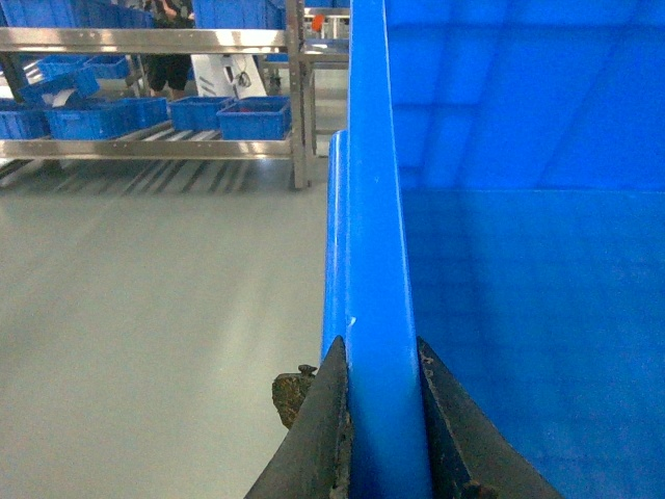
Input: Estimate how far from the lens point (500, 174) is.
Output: Around 311mm.
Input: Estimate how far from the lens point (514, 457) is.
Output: Around 66mm.
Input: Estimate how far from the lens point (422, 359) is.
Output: Around 87mm.
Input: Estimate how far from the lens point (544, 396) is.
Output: Around 245mm.
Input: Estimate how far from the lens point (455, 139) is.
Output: Around 282mm.
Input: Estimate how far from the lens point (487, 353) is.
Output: Around 259mm.
